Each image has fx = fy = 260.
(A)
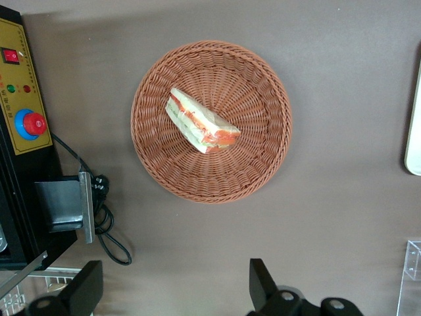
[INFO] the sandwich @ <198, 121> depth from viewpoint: 41.7 centimeters.
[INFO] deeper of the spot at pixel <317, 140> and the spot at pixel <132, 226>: The spot at pixel <132, 226>.
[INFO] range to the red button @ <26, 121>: 47.1 centimeters.
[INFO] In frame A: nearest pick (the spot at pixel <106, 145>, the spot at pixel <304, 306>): The spot at pixel <304, 306>.
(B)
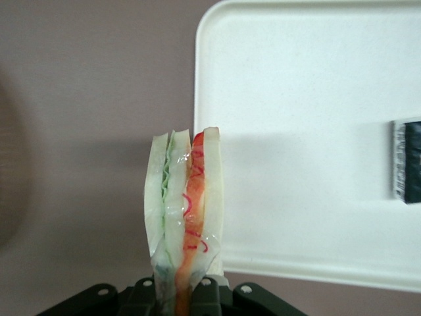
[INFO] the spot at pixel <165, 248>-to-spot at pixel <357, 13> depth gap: 10.1 centimeters.
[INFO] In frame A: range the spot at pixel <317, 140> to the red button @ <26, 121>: 55.6 centimeters.
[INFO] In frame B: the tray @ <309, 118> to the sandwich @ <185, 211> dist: 16.8 centimeters.
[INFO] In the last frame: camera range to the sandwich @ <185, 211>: 13.3 centimeters.
